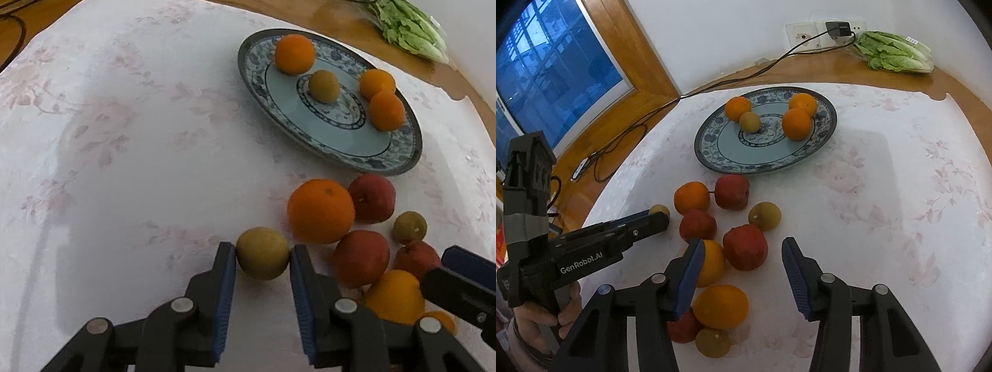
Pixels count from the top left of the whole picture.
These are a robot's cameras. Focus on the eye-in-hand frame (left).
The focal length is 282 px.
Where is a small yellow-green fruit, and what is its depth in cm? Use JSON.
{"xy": [263, 252], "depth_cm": 11.6}
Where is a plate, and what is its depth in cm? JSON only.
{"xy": [401, 159], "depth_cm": 20.5}
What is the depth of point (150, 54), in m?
0.198
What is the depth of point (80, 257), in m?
0.109
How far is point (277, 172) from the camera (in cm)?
17.3
